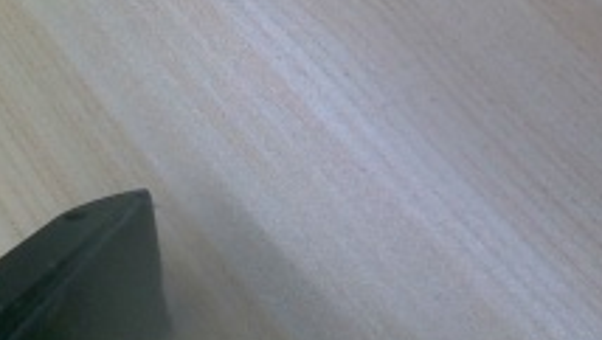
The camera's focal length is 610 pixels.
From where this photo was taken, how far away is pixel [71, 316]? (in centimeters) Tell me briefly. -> Pixel [71, 316] appears at a camera distance of 6.9 cm.
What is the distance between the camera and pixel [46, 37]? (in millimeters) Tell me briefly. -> The range from the camera to pixel [46, 37] is 127 mm.
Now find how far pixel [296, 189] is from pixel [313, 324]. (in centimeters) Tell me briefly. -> distance from pixel [313, 324] to pixel [296, 189] is roughly 2.3 cm
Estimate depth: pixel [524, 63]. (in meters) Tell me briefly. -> In this image, the depth of pixel [524, 63] is roughly 0.109 m.
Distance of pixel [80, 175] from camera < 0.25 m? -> Yes
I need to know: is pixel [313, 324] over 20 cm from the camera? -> No
